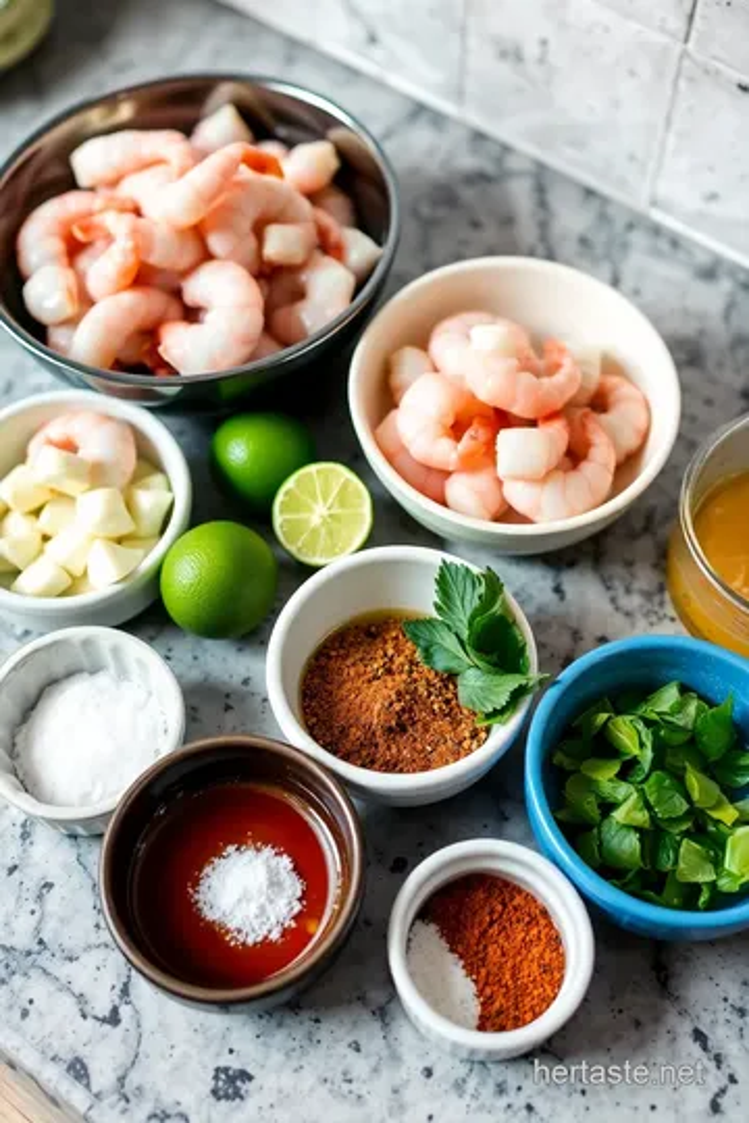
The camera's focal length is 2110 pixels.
<question>In the real world, how wide is the white ceramic bowl at (541,317) in millimeters? Answer in a sentence.</question>
<answer>It's about 139 mm across.</answer>
<question>Determine the length of the ground spice at (383,701). (in millimeters) Tell me briefly.</question>
<answer>71 mm or so.</answer>
<question>Width across the bowl of shrimp at (512,404), please. (in millimeters) Answer in a sentence.</question>
<answer>It measures about 135 mm.</answer>
<question>Judging by the image, how wide do you think the small dish of seasoning at (402,672) is in millimeters? Tell me briefly.</question>
<answer>Around 104 mm, I'd say.</answer>
<question>In the real world, how wide is the brown ceramic bowl at (202,776) in millimeters? Answer in a sentence.</question>
<answer>I'd put it at 102 mm.</answer>
<question>So how far away from us is the ground spice at (383,701) in this picture in millimeters? Answer in a sentence.</question>
<answer>I'd say 821 mm.</answer>
